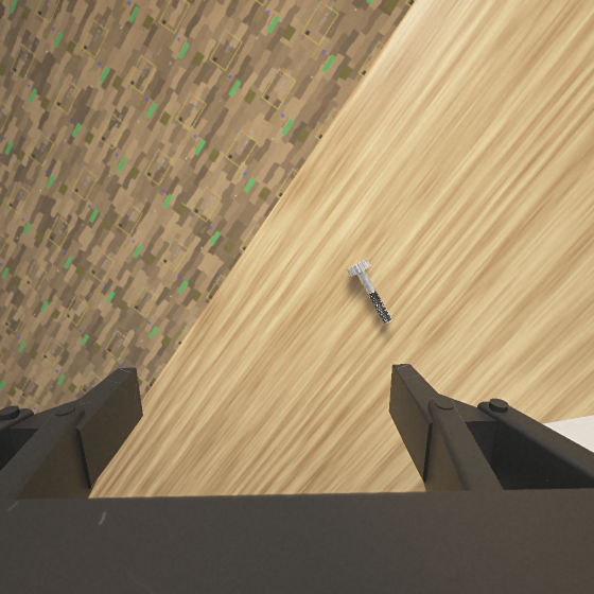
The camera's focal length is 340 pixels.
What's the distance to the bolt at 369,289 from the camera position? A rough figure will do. about 20 centimeters
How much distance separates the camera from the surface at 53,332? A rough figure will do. about 120 centimeters
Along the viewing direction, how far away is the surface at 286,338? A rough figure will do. about 23 centimeters
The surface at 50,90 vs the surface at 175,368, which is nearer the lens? the surface at 175,368
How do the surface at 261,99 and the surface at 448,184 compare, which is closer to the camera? the surface at 448,184
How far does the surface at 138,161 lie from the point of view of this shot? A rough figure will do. about 105 centimeters
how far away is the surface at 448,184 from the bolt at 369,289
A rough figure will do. about 8 centimeters
